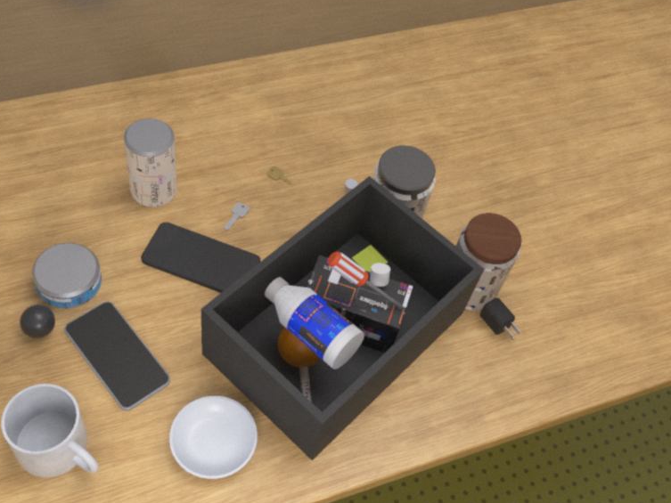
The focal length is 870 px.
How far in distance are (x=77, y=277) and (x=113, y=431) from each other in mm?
208

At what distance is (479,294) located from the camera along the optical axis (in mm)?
1166

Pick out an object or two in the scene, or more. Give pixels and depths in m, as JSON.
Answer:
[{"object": "screwdriver", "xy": [355, 274], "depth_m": 1.052}, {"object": "mug", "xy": [45, 429], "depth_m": 1.043}, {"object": "cap", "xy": [380, 274], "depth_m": 1.099}, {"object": "ball", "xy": [37, 321], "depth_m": 1.080}]

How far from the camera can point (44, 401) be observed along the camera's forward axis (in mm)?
1030

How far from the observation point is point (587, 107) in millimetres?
1455

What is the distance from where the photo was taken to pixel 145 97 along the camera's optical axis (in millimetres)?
1352

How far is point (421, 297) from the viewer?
3.963 feet

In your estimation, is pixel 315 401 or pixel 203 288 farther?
pixel 203 288

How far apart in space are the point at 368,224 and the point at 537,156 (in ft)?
1.113

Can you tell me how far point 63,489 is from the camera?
1012 millimetres

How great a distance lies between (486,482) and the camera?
1.841 metres

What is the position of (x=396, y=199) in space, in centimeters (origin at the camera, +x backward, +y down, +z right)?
(-114.8, -6.8, 8.0)

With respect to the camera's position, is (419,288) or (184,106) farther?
(184,106)

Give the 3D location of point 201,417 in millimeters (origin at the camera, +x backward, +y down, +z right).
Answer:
(-1073, 206, -165)

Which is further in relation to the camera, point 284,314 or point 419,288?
point 419,288

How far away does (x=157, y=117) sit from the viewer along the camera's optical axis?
133.3 cm

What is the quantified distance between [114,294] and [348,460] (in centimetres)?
38.1

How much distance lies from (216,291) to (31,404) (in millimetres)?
280
